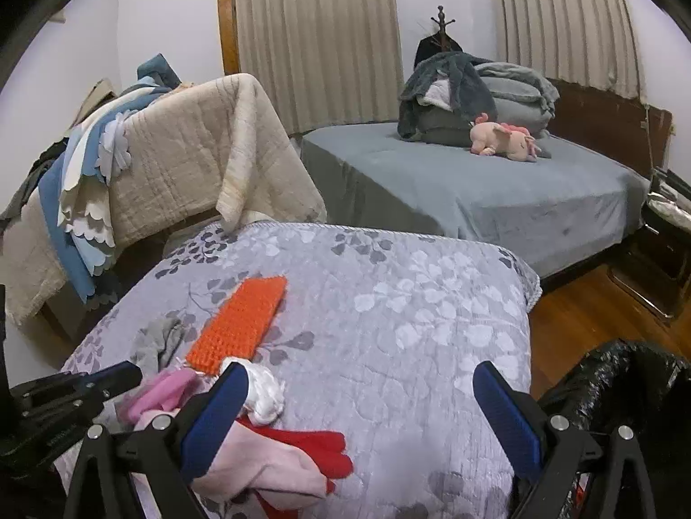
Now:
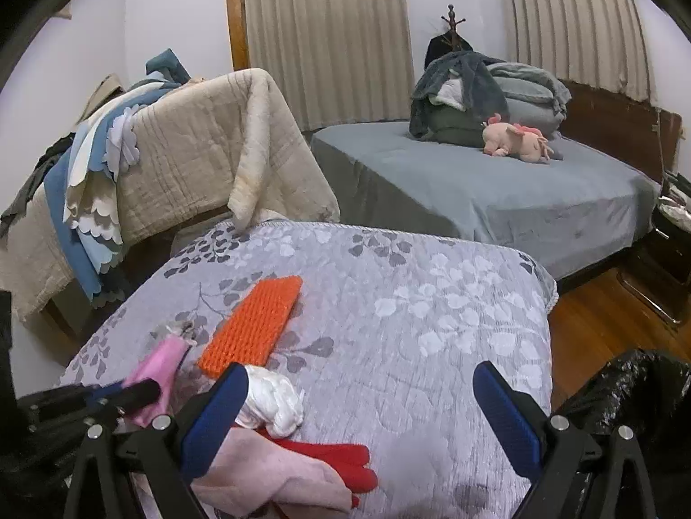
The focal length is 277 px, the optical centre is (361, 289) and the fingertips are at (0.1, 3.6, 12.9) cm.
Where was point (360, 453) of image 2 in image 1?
[336, 440]
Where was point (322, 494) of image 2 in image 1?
[297, 480]
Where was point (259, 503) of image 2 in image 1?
[238, 489]
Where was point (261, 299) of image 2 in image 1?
[247, 297]
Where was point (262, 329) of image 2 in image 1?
[248, 325]
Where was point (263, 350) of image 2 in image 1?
[250, 345]
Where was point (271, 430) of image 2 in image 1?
[252, 417]
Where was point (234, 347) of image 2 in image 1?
[222, 342]
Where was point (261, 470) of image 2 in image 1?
[240, 457]
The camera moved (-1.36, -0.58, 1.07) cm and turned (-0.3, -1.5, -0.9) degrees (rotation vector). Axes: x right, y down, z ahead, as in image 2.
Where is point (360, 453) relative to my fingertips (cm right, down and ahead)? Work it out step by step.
In image 1: (336, 440)
Lens distortion: too large to triangulate
Estimated depth ≈ 15.8 cm
Right of the camera ≈ -0.1 cm
Down from the camera ≈ 10.7 cm
From the fingertips = (right, down, depth) − fingertips = (-0.1, 10.7, 15.8) − (0.1, 3.6, 12.9) = (-0.2, 7.1, 2.9) cm
If I closed now, would that point be between the fingertips? no
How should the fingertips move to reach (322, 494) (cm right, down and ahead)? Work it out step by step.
In image 1: (297, 480)
Lens distortion: too large to triangulate
Estimated depth ≈ 12.1 cm
Right of the camera ≈ -2.2 cm
Down from the camera ≈ 11.4 cm
From the fingertips = (right, down, depth) − fingertips = (-2.2, 11.4, 12.1) − (0.1, 3.6, 12.9) = (-2.3, 7.8, -0.8) cm
If I closed now, would that point be between the fingertips? no
